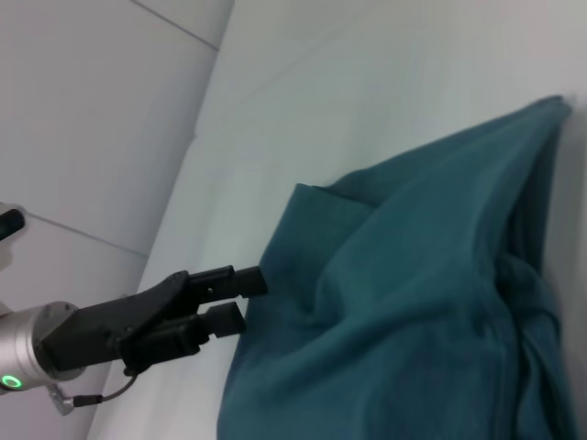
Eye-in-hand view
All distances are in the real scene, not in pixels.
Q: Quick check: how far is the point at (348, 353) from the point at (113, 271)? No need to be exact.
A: 71 cm.
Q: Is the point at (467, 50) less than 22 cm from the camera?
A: No.
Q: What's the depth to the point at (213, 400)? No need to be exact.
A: 51 cm.
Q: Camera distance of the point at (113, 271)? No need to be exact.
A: 92 cm.
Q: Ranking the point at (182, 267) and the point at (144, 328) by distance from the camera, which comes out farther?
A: The point at (182, 267).
